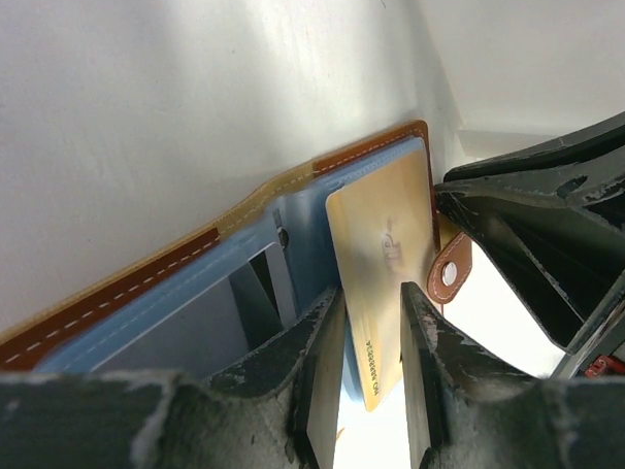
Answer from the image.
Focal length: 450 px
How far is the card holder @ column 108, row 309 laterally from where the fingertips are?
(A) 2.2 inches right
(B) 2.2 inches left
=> B
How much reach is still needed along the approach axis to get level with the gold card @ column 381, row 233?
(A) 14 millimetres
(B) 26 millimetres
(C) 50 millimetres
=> A
